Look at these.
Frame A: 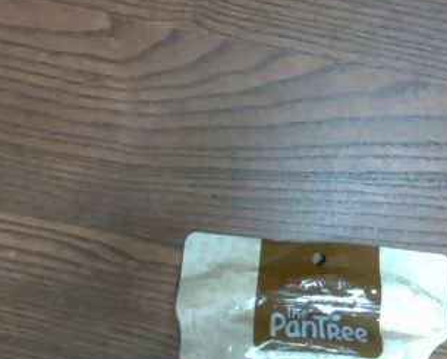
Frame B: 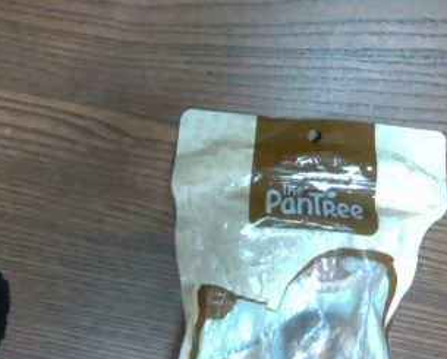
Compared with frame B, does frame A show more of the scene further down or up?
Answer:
up
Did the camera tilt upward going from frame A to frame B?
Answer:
no
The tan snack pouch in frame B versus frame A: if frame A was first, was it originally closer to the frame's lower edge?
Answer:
yes
